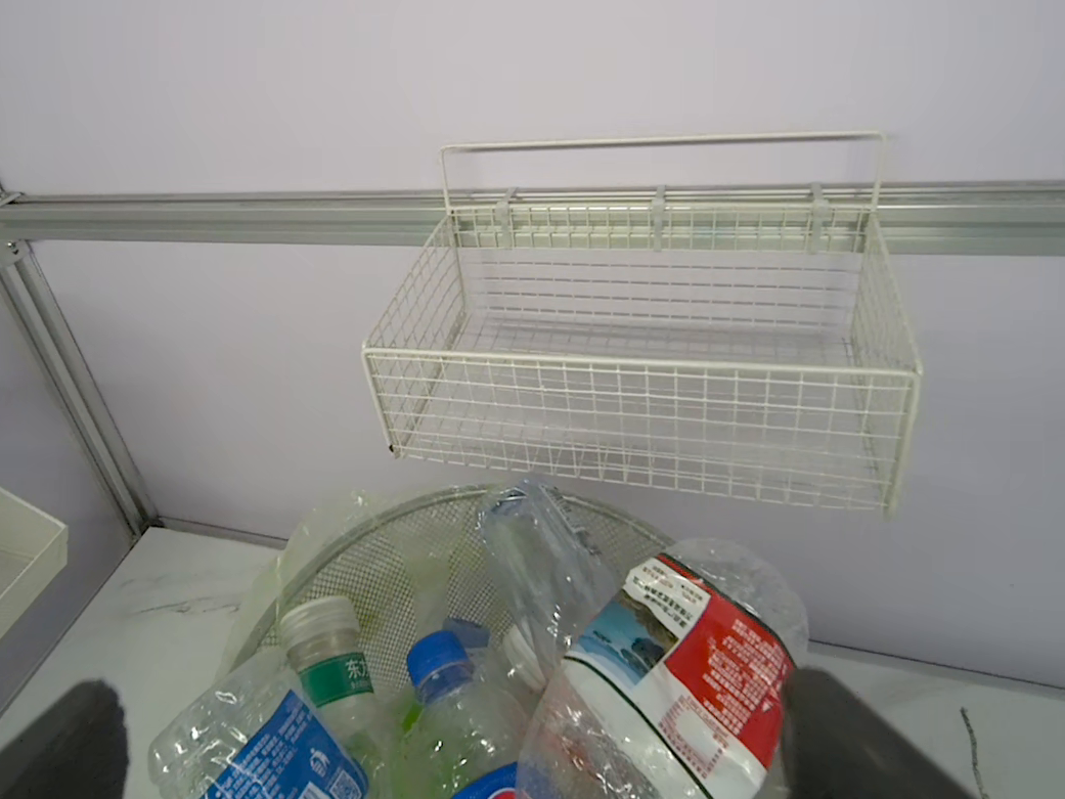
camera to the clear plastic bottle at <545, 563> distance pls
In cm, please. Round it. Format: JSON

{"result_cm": 34}

